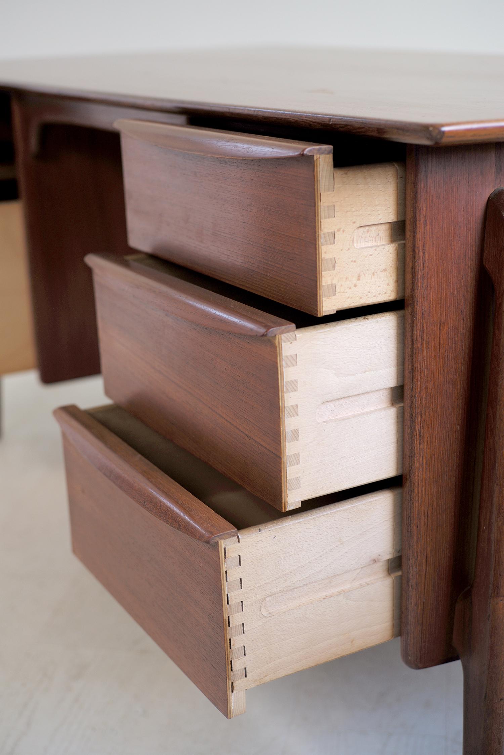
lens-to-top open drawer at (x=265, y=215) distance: 108.9 centimetres
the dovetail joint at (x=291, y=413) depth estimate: 105.7 centimetres
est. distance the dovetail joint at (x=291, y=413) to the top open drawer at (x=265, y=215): 17.4 centimetres
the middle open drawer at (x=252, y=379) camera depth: 108.4 centimetres
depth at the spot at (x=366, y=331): 107.5 centimetres
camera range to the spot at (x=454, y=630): 116.5 centimetres
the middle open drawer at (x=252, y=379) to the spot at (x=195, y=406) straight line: 13.4 centimetres
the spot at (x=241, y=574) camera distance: 107.9 centimetres
